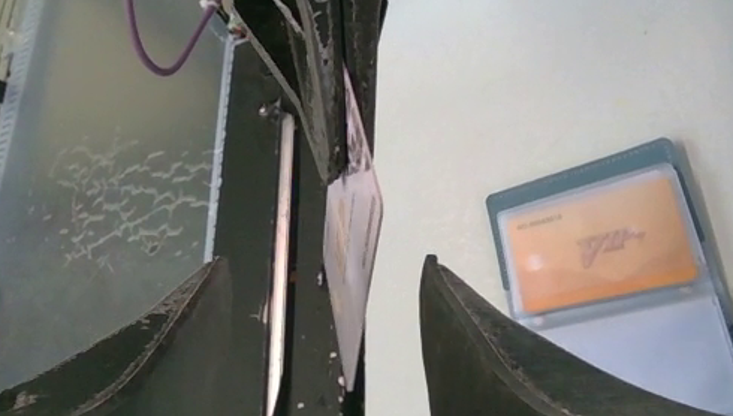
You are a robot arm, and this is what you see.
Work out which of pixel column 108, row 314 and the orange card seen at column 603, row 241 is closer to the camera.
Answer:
The orange card seen at column 603, row 241.
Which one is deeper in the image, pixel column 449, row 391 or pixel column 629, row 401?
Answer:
Pixel column 449, row 391.
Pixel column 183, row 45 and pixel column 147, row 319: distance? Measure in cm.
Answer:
55.0 cm.
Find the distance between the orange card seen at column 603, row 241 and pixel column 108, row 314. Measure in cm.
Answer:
39.8 cm.
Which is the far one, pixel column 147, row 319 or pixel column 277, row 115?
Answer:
Pixel column 277, row 115.
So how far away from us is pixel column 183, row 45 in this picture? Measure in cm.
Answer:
60.8 cm.
